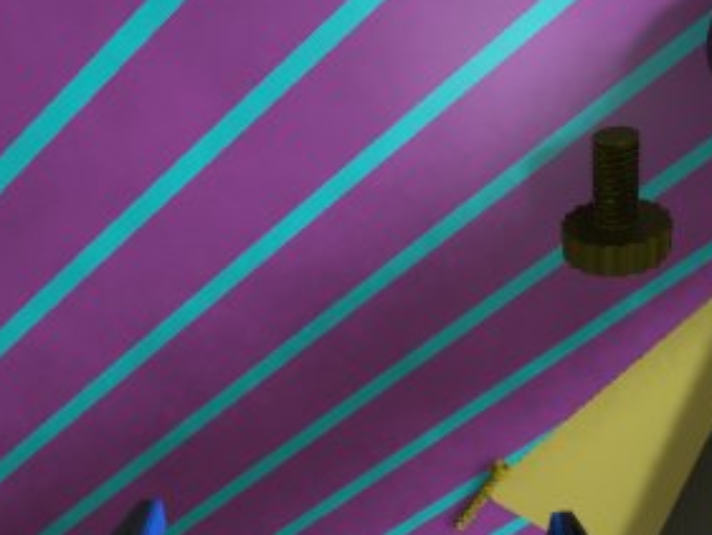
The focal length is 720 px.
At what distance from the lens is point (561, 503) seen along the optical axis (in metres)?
0.36

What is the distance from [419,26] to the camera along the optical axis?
0.806 feet

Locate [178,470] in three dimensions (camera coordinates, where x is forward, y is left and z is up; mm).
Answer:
(332, 83, -95)

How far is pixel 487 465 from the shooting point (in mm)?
342

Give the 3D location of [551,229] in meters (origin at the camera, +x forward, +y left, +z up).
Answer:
(0.283, -0.076, 0.014)

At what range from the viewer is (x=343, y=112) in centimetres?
25.8

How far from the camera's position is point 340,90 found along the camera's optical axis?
0.25 metres

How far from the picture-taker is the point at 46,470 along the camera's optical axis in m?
0.33

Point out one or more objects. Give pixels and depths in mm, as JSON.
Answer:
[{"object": "bolt", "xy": [616, 214], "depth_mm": 253}]

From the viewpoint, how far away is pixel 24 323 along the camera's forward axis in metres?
0.29

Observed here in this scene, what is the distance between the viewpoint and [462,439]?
33.3 centimetres
